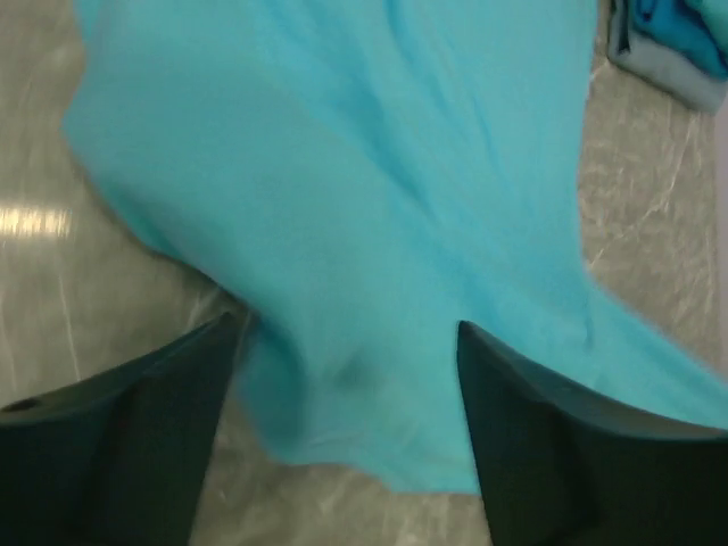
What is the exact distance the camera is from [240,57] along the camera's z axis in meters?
0.237

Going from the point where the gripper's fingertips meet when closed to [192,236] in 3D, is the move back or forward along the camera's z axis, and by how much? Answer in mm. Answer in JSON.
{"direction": "forward", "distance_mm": 64}

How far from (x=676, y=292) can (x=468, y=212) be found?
1.342 ft

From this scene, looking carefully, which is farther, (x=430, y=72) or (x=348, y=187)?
(x=430, y=72)

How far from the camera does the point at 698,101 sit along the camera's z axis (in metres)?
0.594

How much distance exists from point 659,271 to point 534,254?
0.885 feet

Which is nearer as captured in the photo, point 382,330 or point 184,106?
point 184,106

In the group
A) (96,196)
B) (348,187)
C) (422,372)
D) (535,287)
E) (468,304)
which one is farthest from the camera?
(535,287)

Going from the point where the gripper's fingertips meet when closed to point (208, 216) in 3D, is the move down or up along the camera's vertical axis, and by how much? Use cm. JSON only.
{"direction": "up", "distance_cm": 4.6}

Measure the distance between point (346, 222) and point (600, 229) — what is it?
0.334 m

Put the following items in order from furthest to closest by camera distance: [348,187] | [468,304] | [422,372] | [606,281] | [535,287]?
[606,281]
[535,287]
[468,304]
[422,372]
[348,187]

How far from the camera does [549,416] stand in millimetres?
74

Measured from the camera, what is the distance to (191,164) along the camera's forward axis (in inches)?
8.44

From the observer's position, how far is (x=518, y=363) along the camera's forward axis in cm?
10.4

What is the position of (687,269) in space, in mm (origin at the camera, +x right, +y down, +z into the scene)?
(439, -9, 594)

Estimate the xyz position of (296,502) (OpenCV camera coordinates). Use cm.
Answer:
(-3.9, 13.5, 26.4)

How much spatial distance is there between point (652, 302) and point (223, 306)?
1.690 ft

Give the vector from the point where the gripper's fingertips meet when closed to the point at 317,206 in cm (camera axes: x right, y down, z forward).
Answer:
(-1.9, -5.6, 9.9)

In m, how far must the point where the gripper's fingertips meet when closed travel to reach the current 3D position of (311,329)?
0.092

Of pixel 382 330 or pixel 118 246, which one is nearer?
pixel 118 246

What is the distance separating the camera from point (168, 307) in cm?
22.7

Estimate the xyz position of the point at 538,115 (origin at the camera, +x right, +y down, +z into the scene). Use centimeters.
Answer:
(16.3, -14.8, 40.9)

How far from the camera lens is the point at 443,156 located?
32.4 centimetres

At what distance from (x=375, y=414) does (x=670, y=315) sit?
1.574 ft

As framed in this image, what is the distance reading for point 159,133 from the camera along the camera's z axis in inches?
8.31

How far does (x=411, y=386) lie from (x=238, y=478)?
0.116m

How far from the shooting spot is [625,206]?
499 mm
